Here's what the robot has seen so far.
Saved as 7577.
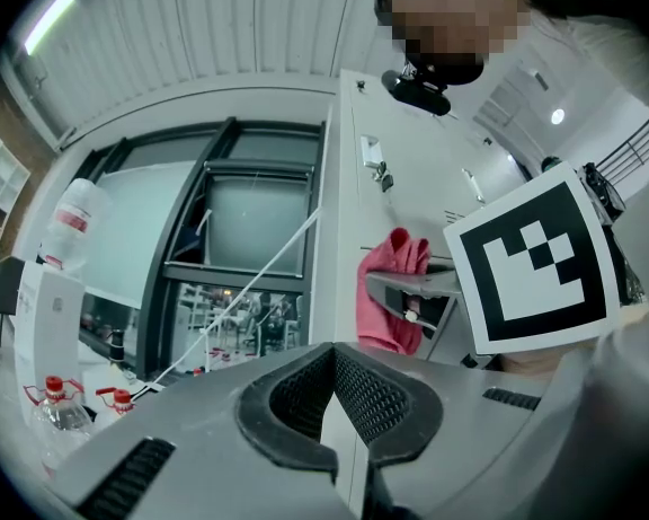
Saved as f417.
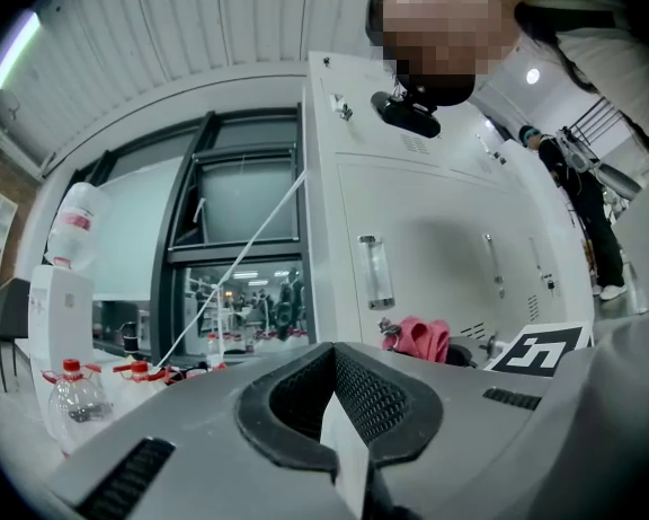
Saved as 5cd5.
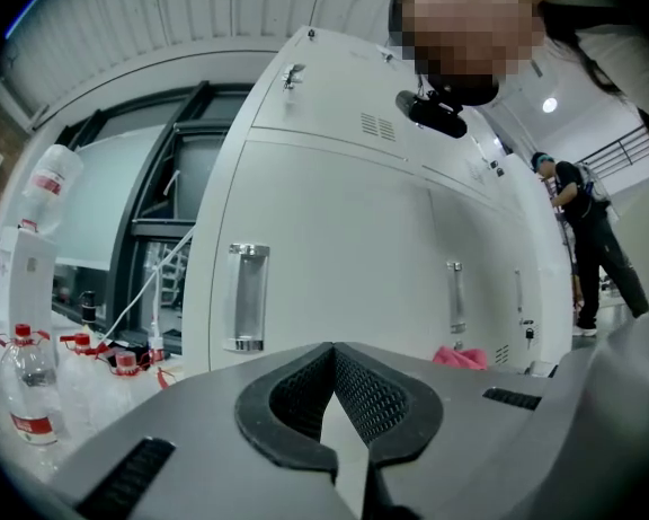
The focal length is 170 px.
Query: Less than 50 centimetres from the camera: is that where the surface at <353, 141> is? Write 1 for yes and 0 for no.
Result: 1
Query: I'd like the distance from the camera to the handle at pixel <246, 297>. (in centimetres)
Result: roughly 15.5 centimetres
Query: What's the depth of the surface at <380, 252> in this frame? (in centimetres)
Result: roughly 19.8 centimetres
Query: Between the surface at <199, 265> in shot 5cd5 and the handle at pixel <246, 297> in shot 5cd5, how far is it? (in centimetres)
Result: roughly 5.8 centimetres
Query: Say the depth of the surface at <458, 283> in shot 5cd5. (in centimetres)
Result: roughly 21.8 centimetres
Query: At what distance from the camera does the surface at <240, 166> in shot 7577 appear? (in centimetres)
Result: roughly 108.9 centimetres
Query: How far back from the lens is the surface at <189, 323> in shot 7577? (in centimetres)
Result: roughly 93.9 centimetres
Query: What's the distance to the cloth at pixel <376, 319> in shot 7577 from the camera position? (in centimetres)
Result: roughly 16.7 centimetres
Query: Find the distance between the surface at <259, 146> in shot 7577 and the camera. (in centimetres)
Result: roughly 144.3 centimetres
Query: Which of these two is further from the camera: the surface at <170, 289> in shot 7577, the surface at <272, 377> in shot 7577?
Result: the surface at <170, 289> in shot 7577
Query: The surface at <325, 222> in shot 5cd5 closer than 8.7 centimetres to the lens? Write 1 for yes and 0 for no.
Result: 0
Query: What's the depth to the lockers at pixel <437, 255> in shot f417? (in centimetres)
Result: roughly 25.2 centimetres
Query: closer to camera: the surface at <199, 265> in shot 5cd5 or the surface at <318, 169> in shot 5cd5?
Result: the surface at <199, 265> in shot 5cd5
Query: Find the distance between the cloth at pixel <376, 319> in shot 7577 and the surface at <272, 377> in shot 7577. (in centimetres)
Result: roughly 12.8 centimetres
